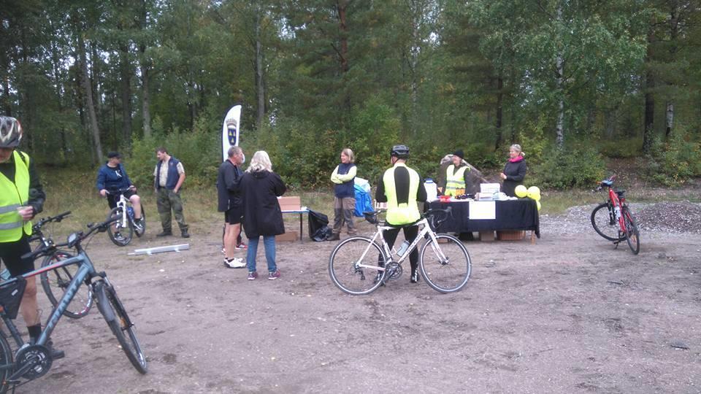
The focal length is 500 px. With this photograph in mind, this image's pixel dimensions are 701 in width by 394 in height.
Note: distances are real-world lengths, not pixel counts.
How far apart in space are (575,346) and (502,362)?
0.80m

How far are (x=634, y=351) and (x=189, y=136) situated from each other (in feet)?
65.8

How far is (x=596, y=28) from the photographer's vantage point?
16.9 metres

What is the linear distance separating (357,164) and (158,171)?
1215 cm

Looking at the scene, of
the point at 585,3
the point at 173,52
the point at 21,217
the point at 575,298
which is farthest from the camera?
the point at 173,52

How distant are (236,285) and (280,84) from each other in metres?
18.0

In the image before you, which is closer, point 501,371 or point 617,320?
point 501,371

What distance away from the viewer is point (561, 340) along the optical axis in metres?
4.50

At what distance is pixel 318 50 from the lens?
795 inches

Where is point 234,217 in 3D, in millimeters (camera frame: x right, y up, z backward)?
(-1690, -304, -7301)

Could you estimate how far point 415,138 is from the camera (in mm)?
21812

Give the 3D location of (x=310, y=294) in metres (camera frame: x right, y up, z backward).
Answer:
(-0.47, -1.16, -5.96)

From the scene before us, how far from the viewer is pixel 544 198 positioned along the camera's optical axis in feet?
51.5

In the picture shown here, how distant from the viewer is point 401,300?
5.66 meters

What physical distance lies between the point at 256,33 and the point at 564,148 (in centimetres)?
2066

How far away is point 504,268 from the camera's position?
6.99 m

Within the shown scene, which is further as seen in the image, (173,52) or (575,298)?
(173,52)

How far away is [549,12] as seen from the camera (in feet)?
62.4

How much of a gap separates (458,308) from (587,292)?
1.68 m

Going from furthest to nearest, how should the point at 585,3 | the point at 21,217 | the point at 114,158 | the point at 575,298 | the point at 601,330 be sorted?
the point at 585,3 > the point at 114,158 > the point at 575,298 > the point at 601,330 > the point at 21,217

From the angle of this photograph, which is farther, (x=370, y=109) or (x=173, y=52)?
(x=173, y=52)

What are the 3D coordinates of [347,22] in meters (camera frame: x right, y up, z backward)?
(-0.10, 6.97, -20.02)

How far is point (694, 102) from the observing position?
24.2 m
